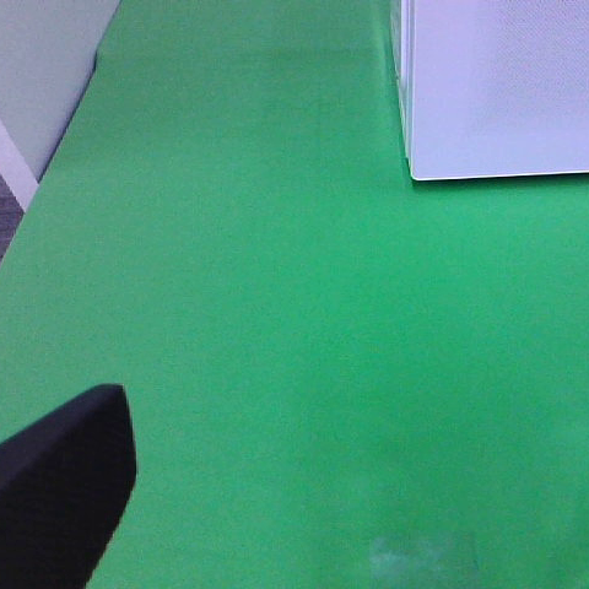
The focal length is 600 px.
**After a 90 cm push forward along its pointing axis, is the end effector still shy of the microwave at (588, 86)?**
nope

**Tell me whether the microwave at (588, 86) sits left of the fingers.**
nope

